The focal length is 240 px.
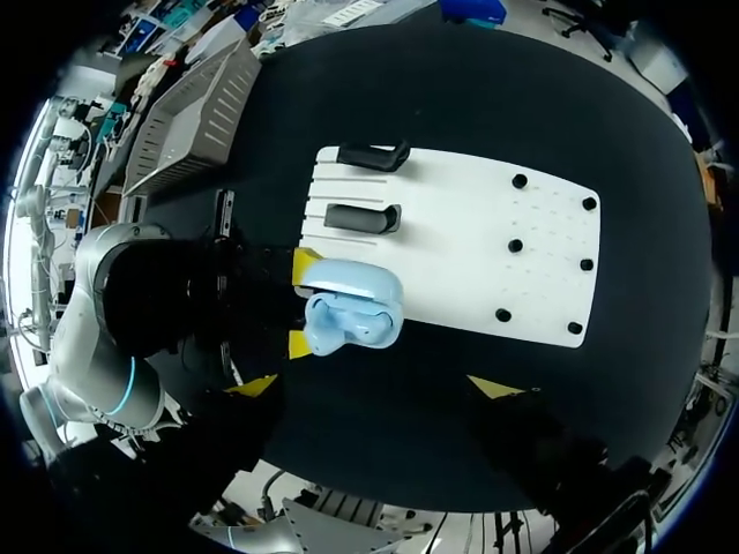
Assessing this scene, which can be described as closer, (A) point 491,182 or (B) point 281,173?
(A) point 491,182

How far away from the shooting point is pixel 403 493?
241 mm

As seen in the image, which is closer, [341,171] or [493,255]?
[493,255]

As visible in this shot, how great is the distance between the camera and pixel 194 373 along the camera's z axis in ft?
1.057

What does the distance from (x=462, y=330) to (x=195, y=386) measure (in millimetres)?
439

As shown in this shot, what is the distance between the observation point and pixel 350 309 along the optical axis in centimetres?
11.8

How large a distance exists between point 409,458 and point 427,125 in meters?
0.366

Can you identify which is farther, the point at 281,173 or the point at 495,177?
the point at 281,173

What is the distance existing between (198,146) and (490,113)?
1.128ft

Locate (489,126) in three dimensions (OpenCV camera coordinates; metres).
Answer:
(0.116, -0.166, 0.185)

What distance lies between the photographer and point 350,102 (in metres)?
0.220

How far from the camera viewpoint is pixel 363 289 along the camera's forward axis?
0.103 meters

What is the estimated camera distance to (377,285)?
0.103 meters

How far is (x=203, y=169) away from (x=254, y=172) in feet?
0.375

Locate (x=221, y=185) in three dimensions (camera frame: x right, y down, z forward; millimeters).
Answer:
(-219, -150, 275)

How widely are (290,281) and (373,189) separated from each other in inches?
5.18

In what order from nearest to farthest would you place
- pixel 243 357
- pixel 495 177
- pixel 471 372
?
pixel 495 177
pixel 471 372
pixel 243 357

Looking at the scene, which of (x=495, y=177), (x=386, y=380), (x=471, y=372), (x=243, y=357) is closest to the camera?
(x=495, y=177)

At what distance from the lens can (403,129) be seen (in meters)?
0.208

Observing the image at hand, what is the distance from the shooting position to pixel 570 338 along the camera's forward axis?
17.3cm

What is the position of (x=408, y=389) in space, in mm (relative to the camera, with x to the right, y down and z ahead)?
(33, 99, 226)

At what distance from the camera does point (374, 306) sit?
0.114 meters

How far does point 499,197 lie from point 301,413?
0.318 m
